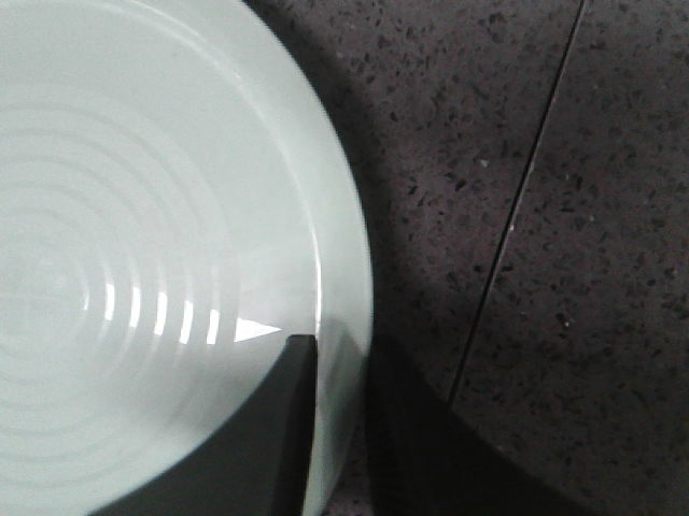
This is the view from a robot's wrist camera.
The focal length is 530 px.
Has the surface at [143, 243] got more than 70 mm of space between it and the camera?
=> yes
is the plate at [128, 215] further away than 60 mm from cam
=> yes
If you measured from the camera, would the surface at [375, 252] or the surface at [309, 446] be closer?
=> the surface at [309, 446]
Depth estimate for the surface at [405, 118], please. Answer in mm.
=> about 135 mm
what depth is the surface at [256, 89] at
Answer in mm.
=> about 128 mm
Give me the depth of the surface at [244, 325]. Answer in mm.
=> about 131 mm
